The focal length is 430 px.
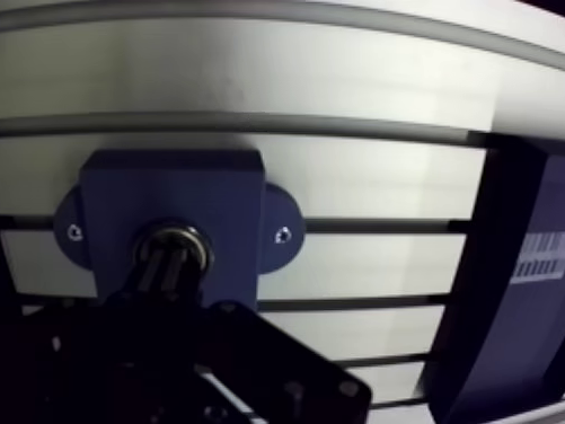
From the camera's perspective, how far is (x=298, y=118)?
195 millimetres

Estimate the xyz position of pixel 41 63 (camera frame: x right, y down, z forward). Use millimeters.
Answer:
(-103, -66, 158)

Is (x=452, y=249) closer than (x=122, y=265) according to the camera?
No

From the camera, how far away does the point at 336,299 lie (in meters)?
0.24

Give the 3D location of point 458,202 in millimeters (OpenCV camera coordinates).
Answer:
(94, -5, 217)

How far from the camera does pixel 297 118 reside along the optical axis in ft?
0.64

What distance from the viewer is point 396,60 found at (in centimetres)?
18.0

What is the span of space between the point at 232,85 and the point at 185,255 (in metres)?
0.07

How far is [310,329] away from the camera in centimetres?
24.4

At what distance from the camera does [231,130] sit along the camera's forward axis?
0.19 meters

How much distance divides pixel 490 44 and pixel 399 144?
7.3 cm

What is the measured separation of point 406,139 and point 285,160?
6.0 centimetres

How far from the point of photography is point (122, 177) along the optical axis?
0.16m

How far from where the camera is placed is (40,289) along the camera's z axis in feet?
0.68

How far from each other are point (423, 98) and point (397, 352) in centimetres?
16.0

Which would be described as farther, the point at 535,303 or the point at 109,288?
the point at 535,303

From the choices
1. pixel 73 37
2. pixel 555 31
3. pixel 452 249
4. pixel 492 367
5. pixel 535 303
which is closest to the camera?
pixel 73 37

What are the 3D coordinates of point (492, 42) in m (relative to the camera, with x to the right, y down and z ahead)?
(0.107, -0.085, 0.188)

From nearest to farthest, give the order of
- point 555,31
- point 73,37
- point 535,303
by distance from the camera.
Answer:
point 73,37, point 555,31, point 535,303

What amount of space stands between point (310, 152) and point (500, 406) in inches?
10.19

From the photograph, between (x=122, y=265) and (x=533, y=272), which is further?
(x=533, y=272)

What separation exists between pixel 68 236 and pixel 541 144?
0.24 metres

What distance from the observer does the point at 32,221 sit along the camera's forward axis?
197mm
